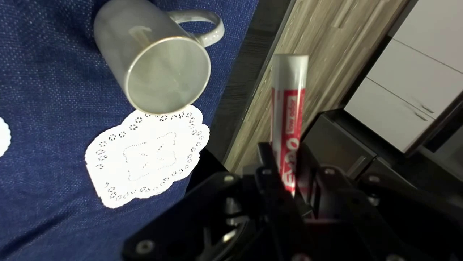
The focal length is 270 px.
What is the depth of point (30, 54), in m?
0.28
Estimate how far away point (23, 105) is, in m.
0.31
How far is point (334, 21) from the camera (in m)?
2.16
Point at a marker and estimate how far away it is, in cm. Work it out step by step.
Pixel: (289, 104)
Edge pixels: (272, 123), (301, 125)
Size in the image = sqrt((301 - 272)^2 + (125 - 123)^2) = 29 px
Actual size: about 1.7 cm
Distance = focal length * actual size / size in the image = 270 * 1.7 / 29 = 15.8 cm
